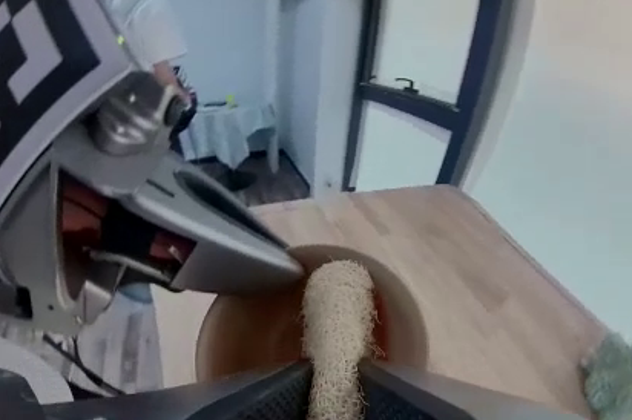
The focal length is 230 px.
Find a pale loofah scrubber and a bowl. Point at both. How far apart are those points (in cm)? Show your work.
Pale loofah scrubber: pixel (335, 328), depth ≈ 10.8 cm
Bowl: pixel (232, 345), depth ≈ 12.4 cm
Gap in the image plane ≈ 6.5 cm
Depth gap = 12.4 − 10.8 = 1.6 cm
Straight-line distance = √(gap in the image plane² + depth gap²) = √(6.5² + 1.6²) = 6.7 cm
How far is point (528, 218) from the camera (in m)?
0.709
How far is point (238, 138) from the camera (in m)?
1.417
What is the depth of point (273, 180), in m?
1.996
